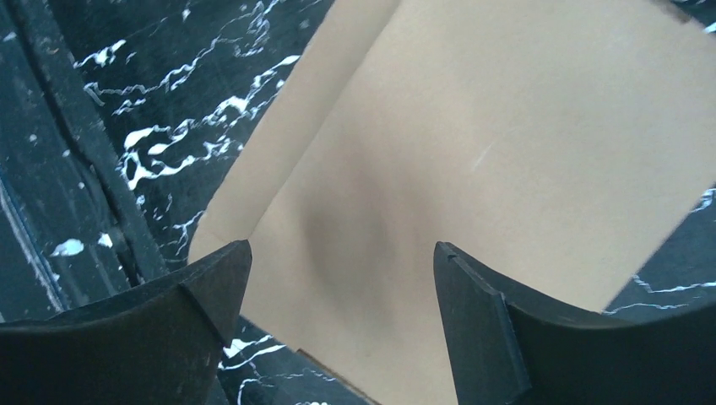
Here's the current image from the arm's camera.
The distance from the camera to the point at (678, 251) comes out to 24.5 centimeters.
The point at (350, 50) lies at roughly 24.9 centimeters from the camera.
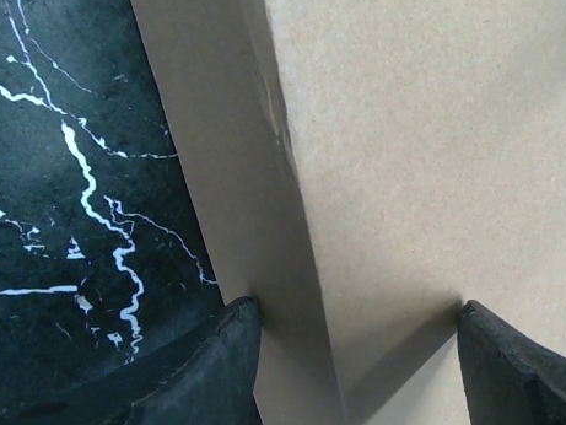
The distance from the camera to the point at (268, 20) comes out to 9.6 centimeters.
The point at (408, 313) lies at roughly 13.1 centimeters from the camera.
